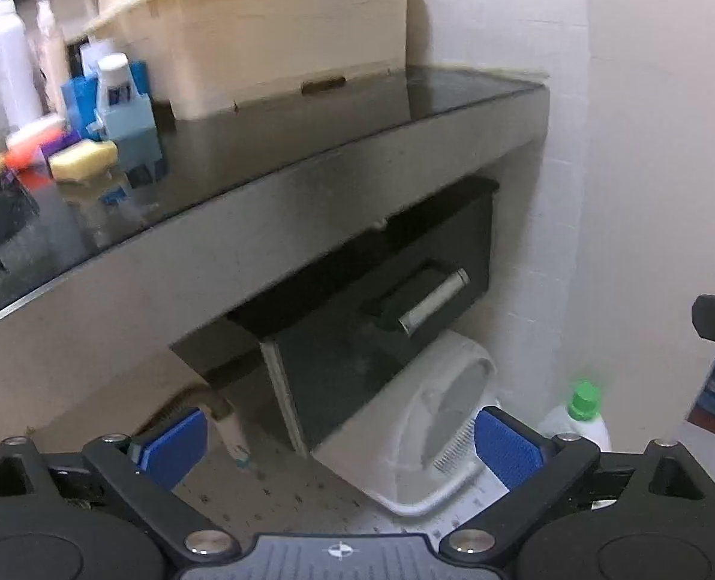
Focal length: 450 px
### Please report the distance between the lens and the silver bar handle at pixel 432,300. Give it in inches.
Its depth is about 21.5 inches.

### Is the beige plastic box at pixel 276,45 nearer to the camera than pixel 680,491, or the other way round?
The closer one is pixel 680,491.

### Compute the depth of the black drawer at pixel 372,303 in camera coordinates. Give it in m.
0.499 meters.

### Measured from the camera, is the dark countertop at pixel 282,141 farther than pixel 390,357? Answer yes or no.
no

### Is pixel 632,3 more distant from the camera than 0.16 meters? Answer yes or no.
yes

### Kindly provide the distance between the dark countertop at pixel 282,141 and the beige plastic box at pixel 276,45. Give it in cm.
Estimated: 22.6 centimeters.

